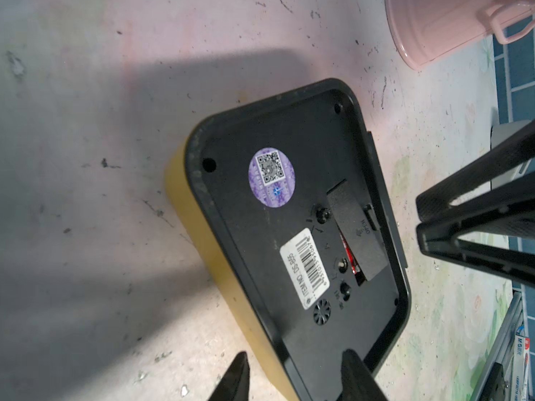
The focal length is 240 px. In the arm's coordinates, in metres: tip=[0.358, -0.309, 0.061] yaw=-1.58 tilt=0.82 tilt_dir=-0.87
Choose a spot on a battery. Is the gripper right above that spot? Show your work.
Battery: at (348, 254)
Where the gripper would land: (287, 344)
Error right in the image ~ 0.045 m
Error up in the image ~ 0.030 m
Image right, in the arm's axes = (cos(yaw), sin(yaw)) = (cos(-1.58), sin(-1.58)) = (-0.009, -1.000)
Image up, in the arm's axes = (-sin(yaw), cos(yaw)) = (1.000, -0.009)
Move = error right * image right + error up * image up = 0.045 * (-0.009, -1.000) + 0.030 * (1.000, -0.009) = (0.030, -0.045) m
Target = tip + move = (0.358, -0.309) + (0.030, -0.045) = (0.388, -0.354) m
Distance to move = sqrt(0.030**2 + (-0.045)**2) = 0.054 m
Lined up (within 0.02 m)? 0.054 >= 0.02, so no
